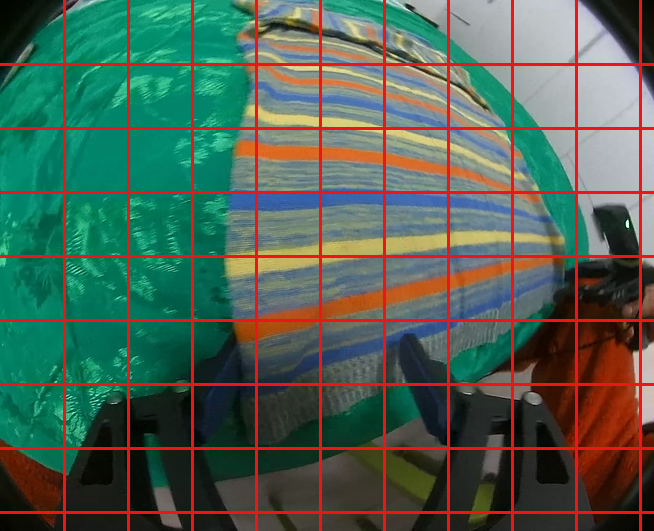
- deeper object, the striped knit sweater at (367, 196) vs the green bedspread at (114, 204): The striped knit sweater
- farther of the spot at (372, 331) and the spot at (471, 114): The spot at (471, 114)
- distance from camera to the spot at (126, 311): 76 mm
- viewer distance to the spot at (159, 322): 82 mm
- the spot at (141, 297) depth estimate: 80 mm
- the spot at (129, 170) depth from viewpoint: 85 mm
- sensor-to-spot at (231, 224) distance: 94 mm
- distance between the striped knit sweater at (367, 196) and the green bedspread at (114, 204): 122 mm
